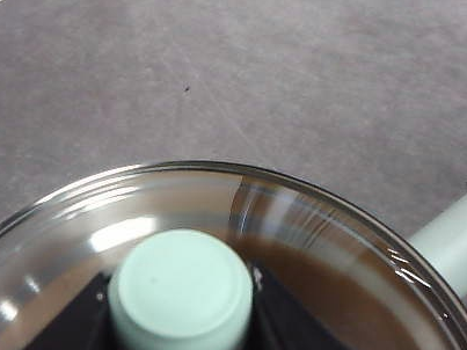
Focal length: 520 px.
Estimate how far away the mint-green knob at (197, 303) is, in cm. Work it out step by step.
Real size ≈ 2.6 cm
Opposite edges: (110, 303), (250, 303)
Size in pixels = 250 − 110 = 140 px
Distance = focal length × real size ÷ size in pixels = 520 × 2.6 ÷ 140 = 9.7 cm
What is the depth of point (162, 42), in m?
0.553
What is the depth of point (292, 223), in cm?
17.1
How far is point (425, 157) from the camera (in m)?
0.413
